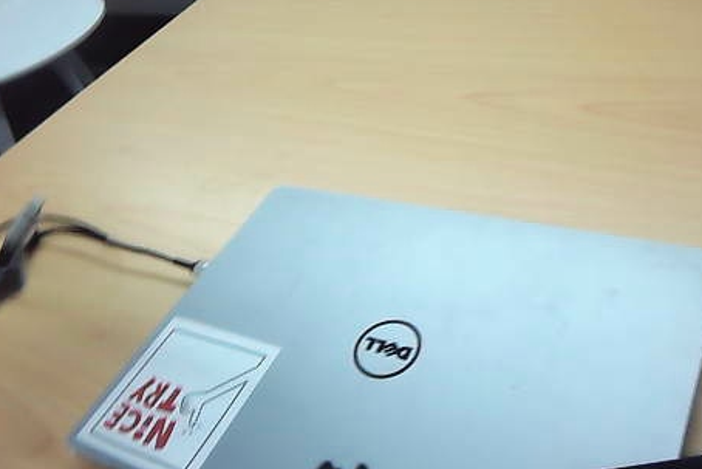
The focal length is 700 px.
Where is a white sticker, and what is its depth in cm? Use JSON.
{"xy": [167, 412], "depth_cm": 40.6}
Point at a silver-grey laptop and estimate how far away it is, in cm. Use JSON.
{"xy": [481, 358], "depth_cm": 38.1}
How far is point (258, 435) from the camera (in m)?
0.379
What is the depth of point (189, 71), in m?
0.779
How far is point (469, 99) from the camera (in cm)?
60.7
